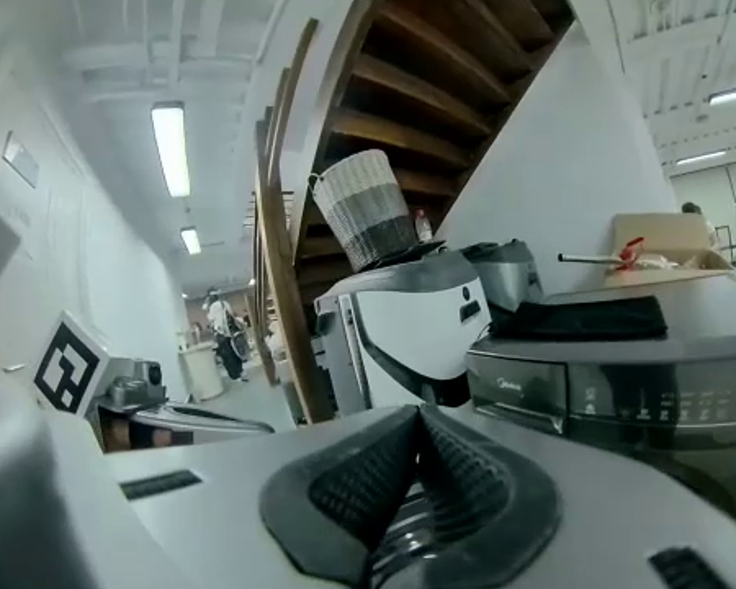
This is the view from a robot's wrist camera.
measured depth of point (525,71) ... 43 inches
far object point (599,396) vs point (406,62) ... point (406,62)
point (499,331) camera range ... 19 inches
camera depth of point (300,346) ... 66 inches
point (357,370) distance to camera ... 37 inches
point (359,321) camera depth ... 35 inches
